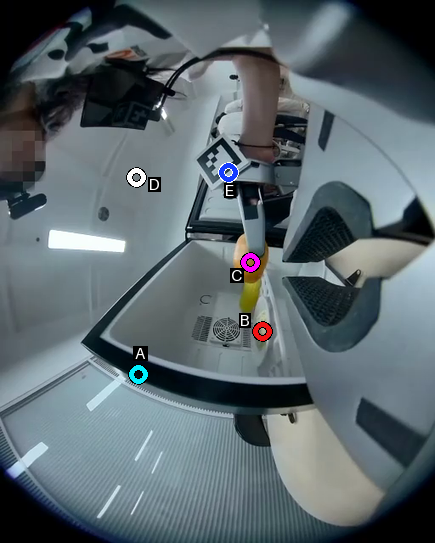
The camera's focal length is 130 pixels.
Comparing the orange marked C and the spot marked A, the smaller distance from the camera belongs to the spot marked A.
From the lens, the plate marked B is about 23.3 cm away.
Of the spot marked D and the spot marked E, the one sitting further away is the spot marked D.
